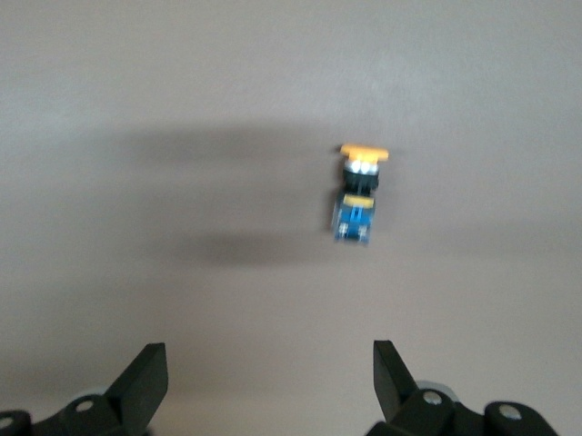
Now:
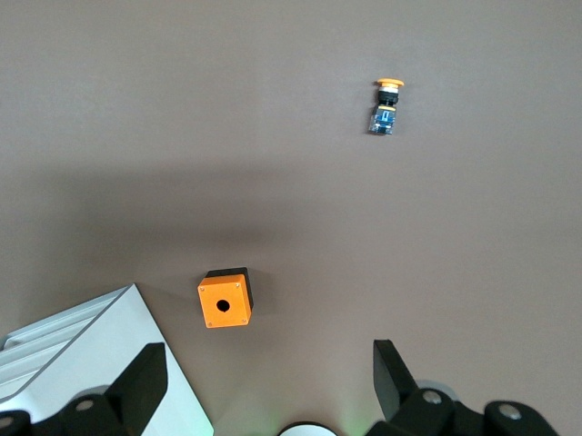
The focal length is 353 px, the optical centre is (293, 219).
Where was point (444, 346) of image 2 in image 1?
out of view
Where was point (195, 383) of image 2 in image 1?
out of view
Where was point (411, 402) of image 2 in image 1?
on the gripper
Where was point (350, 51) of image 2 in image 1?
[292, 95]
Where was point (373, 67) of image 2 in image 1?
[333, 122]
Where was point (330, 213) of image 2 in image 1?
[275, 351]
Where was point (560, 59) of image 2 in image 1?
out of view
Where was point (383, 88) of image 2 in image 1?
[351, 163]
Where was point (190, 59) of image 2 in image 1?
[13, 114]
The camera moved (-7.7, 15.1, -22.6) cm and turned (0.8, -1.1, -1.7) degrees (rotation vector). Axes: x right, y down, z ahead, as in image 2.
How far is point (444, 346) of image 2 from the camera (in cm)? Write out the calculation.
Match in image 1: out of view, so can't triangulate
Estimated depth ~ 64.2 cm
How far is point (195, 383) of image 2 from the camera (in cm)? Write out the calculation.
Match in image 1: out of view, so can't triangulate
Estimated depth ~ 69.2 cm
